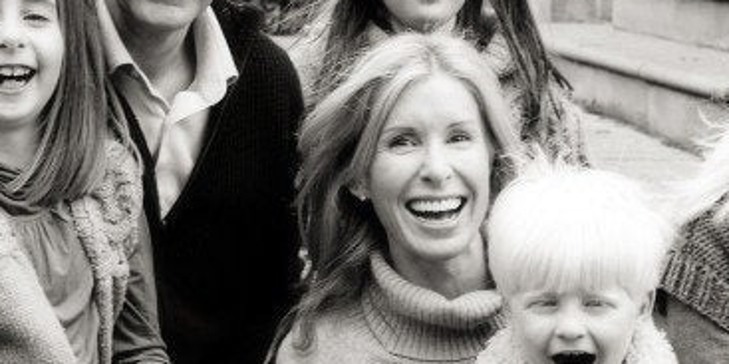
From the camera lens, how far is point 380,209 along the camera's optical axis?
246 cm

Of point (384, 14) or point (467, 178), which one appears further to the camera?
point (384, 14)

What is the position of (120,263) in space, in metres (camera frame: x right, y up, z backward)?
(-0.38, -0.13, -2.31)

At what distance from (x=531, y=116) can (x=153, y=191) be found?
85cm

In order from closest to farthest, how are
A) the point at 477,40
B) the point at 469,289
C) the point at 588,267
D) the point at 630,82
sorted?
the point at 588,267, the point at 469,289, the point at 477,40, the point at 630,82

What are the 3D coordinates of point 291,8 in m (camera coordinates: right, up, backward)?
(-0.33, 0.78, -6.70)

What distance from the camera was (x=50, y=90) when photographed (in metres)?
2.26

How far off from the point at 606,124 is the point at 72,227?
3028 mm

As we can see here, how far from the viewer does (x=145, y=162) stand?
248 cm

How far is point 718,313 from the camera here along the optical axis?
2399mm

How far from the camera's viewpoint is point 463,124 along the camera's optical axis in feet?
7.97

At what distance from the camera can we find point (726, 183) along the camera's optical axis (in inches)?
98.2

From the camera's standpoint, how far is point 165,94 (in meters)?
2.60

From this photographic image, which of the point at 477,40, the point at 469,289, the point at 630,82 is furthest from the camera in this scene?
the point at 630,82

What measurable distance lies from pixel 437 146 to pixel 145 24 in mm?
557

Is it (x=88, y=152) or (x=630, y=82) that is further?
(x=630, y=82)

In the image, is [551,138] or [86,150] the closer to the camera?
[86,150]

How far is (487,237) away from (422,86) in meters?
0.27

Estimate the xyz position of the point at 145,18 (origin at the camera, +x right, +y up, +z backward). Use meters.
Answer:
(-0.37, 0.28, -2.51)

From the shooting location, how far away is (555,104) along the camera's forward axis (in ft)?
9.86

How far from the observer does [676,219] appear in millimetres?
2474

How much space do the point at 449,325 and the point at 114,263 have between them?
0.55 metres

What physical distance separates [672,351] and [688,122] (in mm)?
2370
